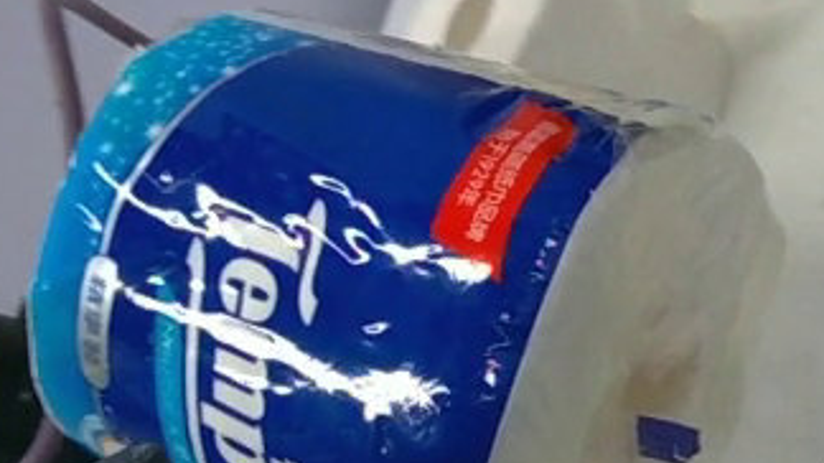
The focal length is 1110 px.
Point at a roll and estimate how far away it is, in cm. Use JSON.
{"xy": [408, 265], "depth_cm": 16.4}
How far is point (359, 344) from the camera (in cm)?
16.6
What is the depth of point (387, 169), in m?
0.172
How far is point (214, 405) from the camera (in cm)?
18.3
